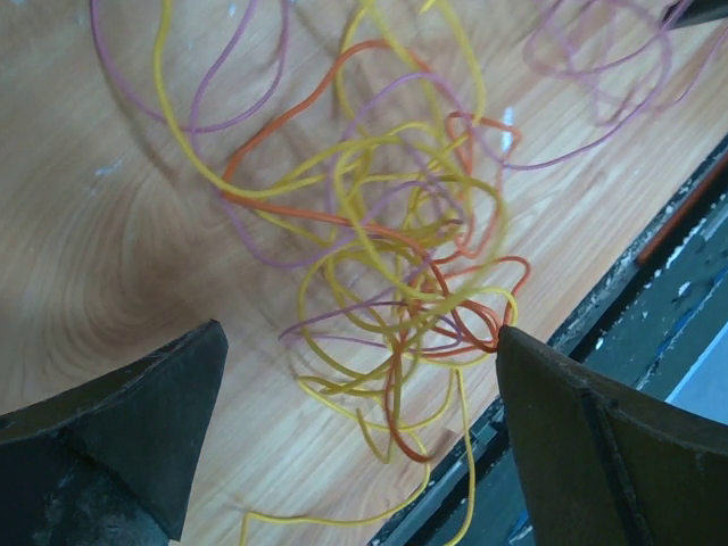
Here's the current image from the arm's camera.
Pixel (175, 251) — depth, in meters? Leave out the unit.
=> 0.141
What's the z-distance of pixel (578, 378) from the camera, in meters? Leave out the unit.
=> 0.101
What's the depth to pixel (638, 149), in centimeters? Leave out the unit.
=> 24.7
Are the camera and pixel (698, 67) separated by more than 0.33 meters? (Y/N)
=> N
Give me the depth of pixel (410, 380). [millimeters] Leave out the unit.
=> 211
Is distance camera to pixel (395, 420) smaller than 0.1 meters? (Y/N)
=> N
